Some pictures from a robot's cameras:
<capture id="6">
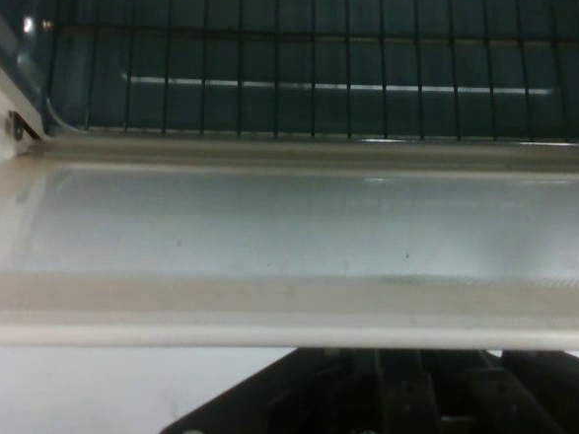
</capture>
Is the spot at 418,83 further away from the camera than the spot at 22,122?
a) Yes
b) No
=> a
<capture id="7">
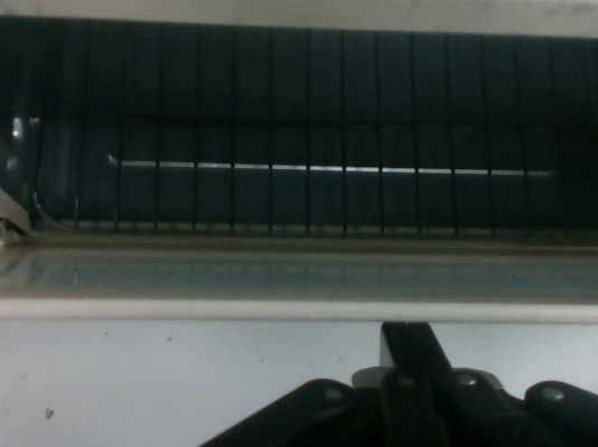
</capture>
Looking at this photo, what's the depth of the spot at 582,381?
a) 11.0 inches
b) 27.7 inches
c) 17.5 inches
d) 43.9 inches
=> c
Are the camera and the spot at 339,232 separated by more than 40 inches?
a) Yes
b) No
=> b
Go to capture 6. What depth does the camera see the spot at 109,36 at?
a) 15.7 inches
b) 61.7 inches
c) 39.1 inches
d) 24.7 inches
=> a
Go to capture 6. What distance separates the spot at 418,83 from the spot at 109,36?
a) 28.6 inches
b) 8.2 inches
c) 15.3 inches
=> b
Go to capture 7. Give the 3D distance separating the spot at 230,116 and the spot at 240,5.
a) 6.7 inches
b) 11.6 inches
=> b
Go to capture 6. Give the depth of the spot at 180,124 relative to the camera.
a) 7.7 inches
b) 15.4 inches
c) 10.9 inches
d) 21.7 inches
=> b
